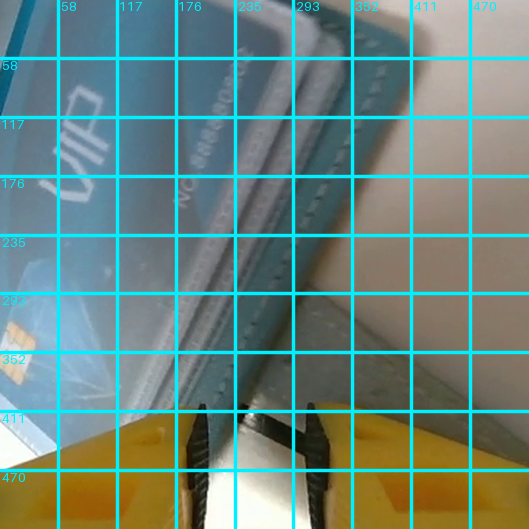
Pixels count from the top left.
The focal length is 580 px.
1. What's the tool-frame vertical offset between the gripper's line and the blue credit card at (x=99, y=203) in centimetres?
Approximately 3.0cm up.
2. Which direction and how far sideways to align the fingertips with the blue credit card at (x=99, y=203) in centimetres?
From here, 2.8cm left.
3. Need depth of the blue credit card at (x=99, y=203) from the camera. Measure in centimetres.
It's about 10.1cm away.
